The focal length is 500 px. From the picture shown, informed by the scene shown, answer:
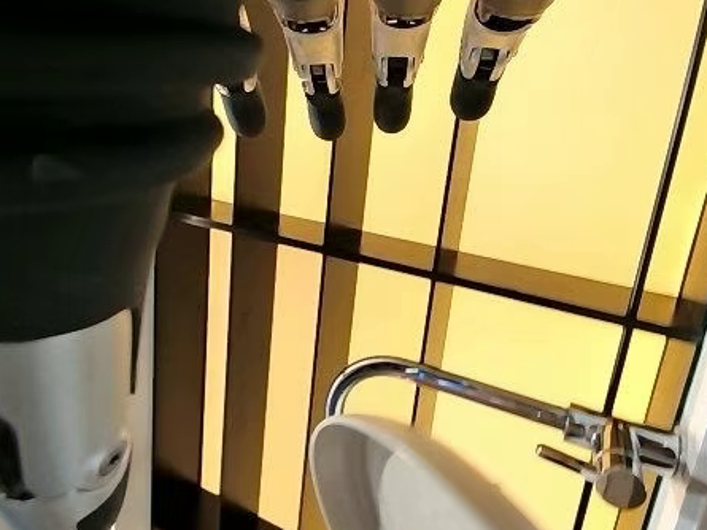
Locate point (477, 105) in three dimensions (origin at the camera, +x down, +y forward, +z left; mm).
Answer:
(-52, 166, -40)

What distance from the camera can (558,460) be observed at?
52.8 centimetres

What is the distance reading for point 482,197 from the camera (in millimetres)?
667

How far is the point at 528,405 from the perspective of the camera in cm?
58.0

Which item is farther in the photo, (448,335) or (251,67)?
(448,335)

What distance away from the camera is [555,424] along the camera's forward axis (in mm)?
565

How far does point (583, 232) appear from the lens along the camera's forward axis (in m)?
0.64

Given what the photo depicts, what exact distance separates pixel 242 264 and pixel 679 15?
66.2cm

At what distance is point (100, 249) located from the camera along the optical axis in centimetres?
5.9

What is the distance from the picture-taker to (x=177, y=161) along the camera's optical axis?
0.06 meters

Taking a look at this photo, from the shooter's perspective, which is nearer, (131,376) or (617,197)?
(131,376)

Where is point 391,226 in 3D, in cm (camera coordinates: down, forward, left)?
(-5.7, 74.0, -5.6)

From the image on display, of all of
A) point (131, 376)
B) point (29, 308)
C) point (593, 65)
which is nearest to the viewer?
point (29, 308)

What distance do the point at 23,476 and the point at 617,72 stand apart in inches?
25.46

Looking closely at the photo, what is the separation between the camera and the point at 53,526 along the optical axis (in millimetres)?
74

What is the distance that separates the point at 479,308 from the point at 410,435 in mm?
566

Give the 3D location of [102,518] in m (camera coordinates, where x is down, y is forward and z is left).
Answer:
(0.042, 0.081, 0.042)

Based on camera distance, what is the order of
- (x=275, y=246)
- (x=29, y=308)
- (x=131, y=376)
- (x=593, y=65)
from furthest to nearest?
1. (x=275, y=246)
2. (x=593, y=65)
3. (x=131, y=376)
4. (x=29, y=308)

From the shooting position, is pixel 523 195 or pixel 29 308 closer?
pixel 29 308

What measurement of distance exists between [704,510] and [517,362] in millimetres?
282

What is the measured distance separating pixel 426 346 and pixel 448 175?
0.26 metres

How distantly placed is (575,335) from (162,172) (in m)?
0.71

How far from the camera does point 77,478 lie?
72mm
